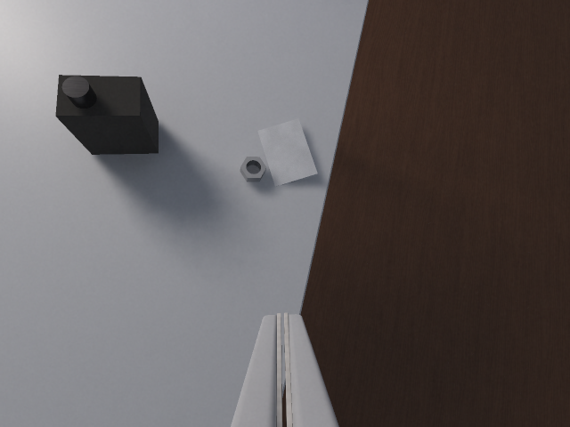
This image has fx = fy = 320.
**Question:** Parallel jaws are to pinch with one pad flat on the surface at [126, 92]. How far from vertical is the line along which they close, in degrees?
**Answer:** 0

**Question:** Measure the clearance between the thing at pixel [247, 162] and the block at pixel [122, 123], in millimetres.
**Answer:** 93

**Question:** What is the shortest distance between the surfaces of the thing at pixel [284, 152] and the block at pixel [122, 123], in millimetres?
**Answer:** 114

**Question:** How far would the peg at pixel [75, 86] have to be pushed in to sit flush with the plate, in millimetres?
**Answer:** 16

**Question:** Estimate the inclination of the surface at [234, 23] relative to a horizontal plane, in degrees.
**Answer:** 0

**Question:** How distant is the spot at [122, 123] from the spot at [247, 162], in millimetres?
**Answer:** 129

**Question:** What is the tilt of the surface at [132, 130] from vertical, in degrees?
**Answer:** 0

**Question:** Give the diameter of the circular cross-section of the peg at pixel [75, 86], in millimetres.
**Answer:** 21

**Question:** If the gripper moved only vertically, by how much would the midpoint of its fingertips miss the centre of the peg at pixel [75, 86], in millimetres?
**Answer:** 232

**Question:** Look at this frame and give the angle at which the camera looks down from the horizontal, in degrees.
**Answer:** 72

